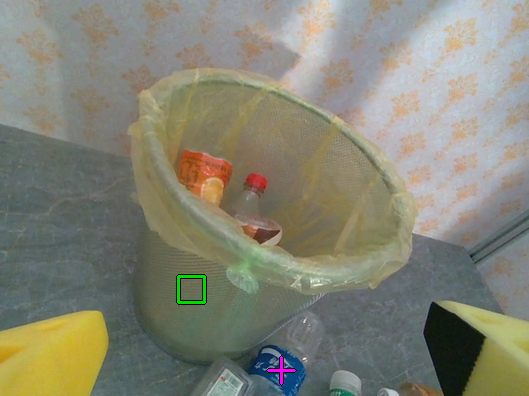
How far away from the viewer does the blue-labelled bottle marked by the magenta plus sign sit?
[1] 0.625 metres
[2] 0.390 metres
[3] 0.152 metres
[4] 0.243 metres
2

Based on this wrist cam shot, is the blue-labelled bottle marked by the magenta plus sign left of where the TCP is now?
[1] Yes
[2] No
2

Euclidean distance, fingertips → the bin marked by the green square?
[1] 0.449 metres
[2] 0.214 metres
2

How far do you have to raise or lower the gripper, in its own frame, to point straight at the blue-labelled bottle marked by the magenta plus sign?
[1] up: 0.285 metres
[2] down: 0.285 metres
2

